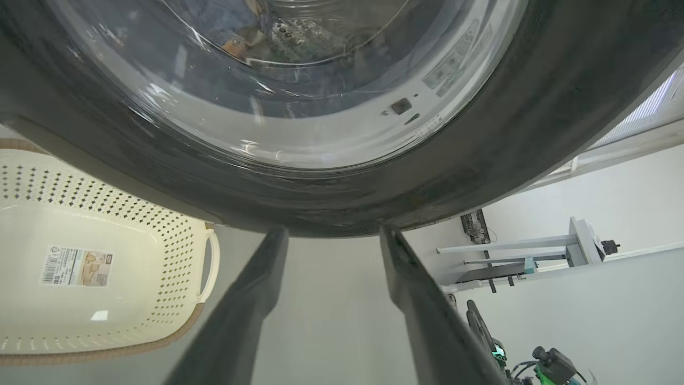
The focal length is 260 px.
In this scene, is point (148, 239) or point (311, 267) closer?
point (148, 239)

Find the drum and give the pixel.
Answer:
[300, 26]

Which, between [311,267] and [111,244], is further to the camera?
[311,267]

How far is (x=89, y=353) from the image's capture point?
0.908ft

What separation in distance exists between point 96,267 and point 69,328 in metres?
0.089

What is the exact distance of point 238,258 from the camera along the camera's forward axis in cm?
59.0

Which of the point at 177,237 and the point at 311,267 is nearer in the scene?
the point at 177,237

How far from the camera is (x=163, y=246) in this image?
46.5 cm

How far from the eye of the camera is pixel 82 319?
0.356 m

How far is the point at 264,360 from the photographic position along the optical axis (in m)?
0.556

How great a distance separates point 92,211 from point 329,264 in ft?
1.926

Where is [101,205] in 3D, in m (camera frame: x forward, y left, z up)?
(0.400, 0.386, -0.027)

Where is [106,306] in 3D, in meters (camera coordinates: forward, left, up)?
(0.384, 0.365, -0.182)

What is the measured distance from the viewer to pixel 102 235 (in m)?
0.410

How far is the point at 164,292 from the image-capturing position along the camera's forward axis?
0.422 metres

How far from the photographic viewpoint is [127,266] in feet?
1.389

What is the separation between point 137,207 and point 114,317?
17.2 centimetres

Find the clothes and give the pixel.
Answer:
(235,26)

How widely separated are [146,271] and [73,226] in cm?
12.9
